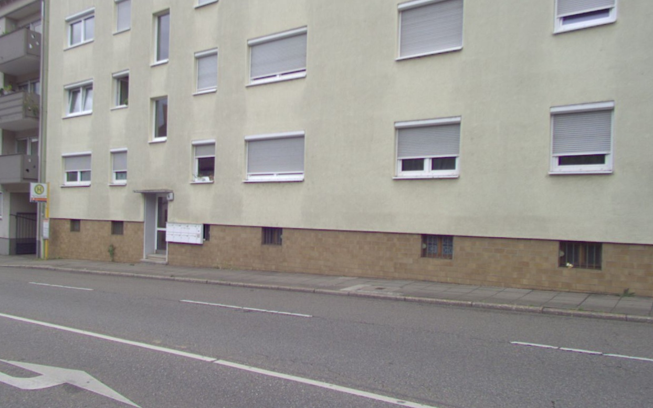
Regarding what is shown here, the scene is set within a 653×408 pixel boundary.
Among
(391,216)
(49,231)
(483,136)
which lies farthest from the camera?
(49,231)

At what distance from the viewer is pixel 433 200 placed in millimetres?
13031

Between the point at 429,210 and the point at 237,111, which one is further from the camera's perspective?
the point at 237,111

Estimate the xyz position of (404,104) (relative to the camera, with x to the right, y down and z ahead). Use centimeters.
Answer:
(189, -240, 1346)

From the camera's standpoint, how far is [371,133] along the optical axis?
1389cm

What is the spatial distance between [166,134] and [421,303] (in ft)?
37.0

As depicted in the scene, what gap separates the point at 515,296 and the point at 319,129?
6.62 m

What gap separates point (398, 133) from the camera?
13668 mm

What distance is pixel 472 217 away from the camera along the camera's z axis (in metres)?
12.6

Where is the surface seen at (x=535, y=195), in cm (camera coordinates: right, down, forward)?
(438, -18, 1194)

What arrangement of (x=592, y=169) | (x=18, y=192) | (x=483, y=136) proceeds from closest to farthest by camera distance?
(x=592, y=169), (x=483, y=136), (x=18, y=192)

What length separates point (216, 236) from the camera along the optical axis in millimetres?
16601

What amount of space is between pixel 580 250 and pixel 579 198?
42.2 inches

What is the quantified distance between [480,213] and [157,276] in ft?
29.4

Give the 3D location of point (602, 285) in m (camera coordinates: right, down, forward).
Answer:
(5.41, 1.58, 11.30)

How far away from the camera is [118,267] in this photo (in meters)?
18.1

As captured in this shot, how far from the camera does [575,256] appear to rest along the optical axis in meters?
11.7

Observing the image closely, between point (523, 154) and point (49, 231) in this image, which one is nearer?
point (523, 154)

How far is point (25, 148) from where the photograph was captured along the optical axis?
25.4 meters

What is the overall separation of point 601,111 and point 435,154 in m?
3.38

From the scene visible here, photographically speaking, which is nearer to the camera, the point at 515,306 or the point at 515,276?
the point at 515,306

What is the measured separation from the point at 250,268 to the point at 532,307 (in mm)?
8484

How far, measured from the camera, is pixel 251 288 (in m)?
13.0
